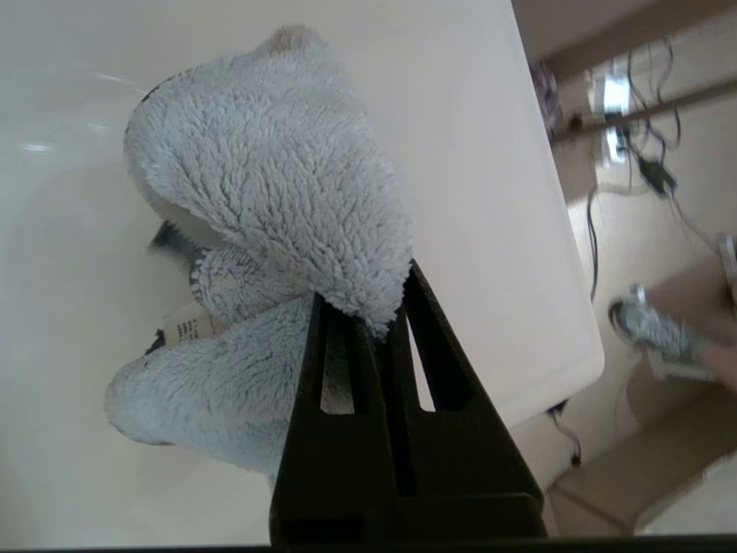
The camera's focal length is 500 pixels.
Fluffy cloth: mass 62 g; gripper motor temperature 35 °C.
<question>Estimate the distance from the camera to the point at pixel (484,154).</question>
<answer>31.9 cm</answer>
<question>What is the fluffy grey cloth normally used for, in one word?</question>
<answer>Cleaning</answer>
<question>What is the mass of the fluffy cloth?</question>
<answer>The fluffy cloth has a mass of 62 g.</answer>
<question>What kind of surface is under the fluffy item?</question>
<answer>A smooth white tabletop</answer>
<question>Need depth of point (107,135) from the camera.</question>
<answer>23.7 cm</answer>
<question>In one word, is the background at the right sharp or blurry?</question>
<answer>Blurry</answer>
